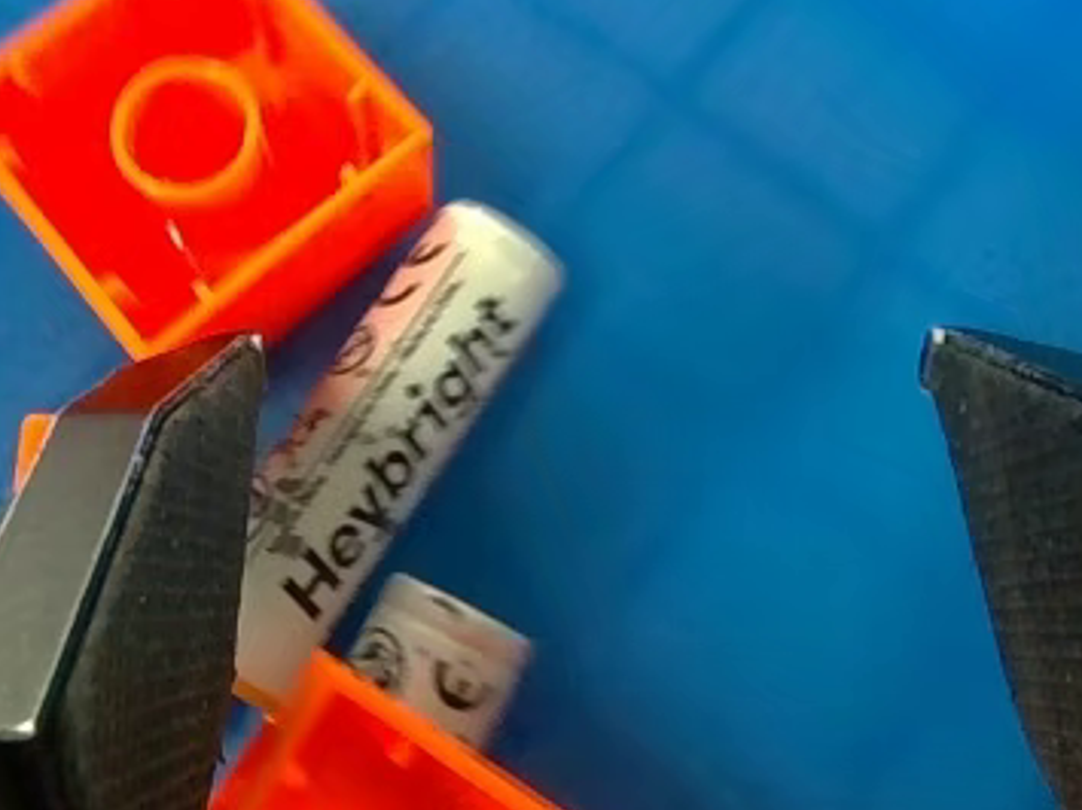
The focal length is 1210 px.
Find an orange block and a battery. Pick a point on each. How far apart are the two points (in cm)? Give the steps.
Orange block: at (193, 138), depth ≈ 12.1 cm
Battery: at (428, 351), depth ≈ 12.0 cm
Difference in the image plane ≈ 3.2 cm
Depth difference = 12.1 - 12.0 = 0.1 cm
Total distance = √(difference in the image plane² + depth difference²) = √(3.2² + 0.1²) = 3.2 cm
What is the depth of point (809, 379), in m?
0.13
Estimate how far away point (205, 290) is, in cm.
11.7
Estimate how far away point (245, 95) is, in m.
0.12
